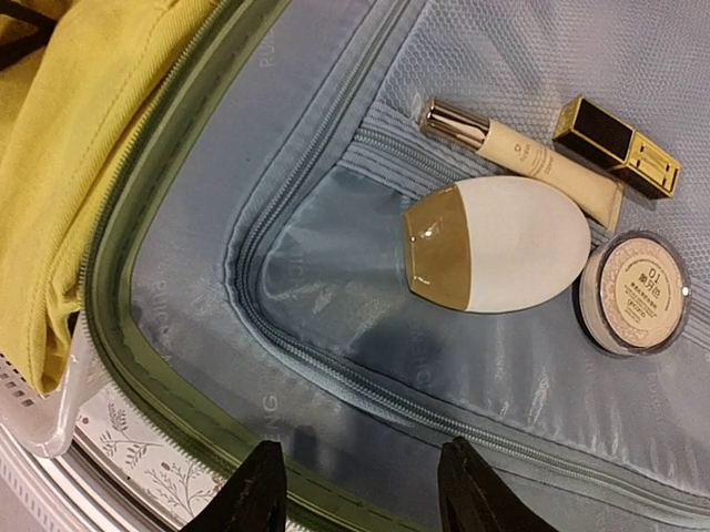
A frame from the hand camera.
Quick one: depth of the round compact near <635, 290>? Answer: 14.7 cm
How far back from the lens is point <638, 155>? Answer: 15.4 cm
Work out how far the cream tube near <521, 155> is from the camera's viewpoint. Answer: 15.9 cm
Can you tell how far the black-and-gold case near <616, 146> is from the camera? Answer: 15.5 cm
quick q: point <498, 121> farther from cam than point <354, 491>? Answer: yes
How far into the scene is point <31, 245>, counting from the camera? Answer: 14.2 cm
